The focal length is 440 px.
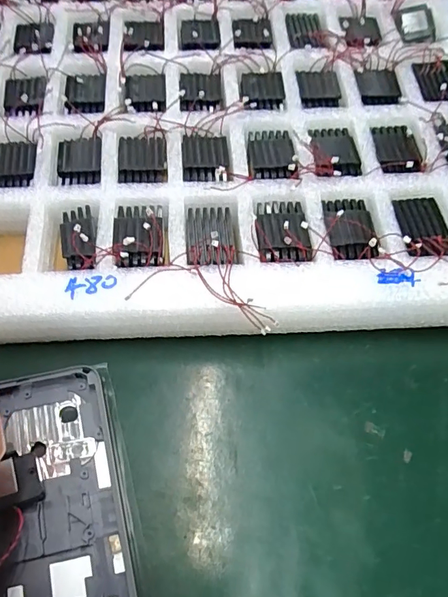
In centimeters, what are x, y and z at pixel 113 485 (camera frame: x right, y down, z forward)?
(-4.3, 7.4, 15.2)

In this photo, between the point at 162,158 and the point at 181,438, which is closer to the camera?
the point at 181,438

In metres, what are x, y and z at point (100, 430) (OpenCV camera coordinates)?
(-0.050, 0.055, 0.163)

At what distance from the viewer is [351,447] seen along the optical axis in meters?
0.195

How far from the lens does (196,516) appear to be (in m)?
0.169

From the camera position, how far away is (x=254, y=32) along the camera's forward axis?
338 mm

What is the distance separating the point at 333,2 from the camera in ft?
1.211

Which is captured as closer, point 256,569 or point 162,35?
point 256,569

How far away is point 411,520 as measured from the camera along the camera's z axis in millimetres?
176

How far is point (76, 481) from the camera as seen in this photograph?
15.2 cm

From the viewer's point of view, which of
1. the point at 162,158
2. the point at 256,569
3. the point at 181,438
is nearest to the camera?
the point at 256,569

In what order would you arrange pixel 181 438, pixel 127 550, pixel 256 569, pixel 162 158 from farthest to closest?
pixel 162 158, pixel 181 438, pixel 256 569, pixel 127 550

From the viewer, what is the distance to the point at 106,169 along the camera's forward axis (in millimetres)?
258

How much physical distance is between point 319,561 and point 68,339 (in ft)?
0.504

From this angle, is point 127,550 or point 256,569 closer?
point 127,550

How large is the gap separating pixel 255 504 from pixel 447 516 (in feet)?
0.277

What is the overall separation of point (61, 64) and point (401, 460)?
0.984ft

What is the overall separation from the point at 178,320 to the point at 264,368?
0.161ft

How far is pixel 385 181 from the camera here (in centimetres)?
26.1

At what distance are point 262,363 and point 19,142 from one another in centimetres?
18.5

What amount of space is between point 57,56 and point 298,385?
25.3 centimetres

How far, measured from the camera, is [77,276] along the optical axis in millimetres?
209

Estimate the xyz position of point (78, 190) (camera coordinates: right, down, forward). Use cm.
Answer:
(-7.7, -4.8, 24.7)
